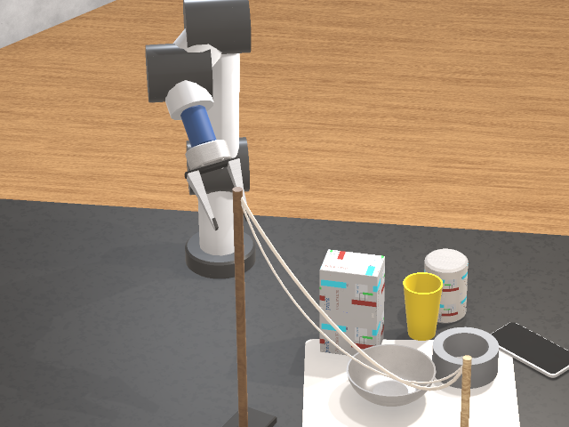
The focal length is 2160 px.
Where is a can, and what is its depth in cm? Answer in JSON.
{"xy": [452, 282], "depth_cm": 366.7}
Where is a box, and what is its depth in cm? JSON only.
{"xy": [352, 300], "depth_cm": 357.2}
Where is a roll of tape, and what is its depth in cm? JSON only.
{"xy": [463, 345], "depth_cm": 361.6}
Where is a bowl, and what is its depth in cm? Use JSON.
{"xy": [397, 364], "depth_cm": 357.7}
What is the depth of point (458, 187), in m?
5.409
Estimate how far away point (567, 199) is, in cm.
535.2
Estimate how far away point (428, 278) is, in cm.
366.3
